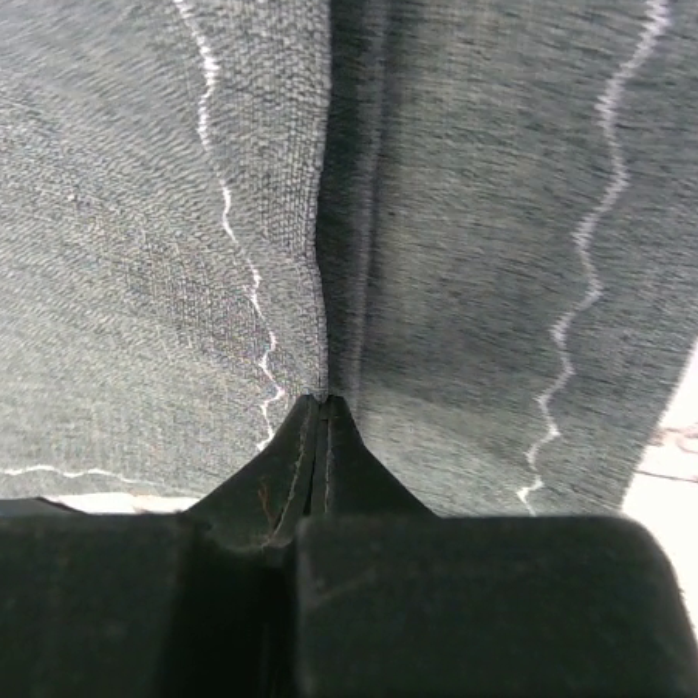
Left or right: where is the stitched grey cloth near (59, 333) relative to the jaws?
Left.

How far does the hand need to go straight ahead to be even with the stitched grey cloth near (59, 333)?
1.4 inches.

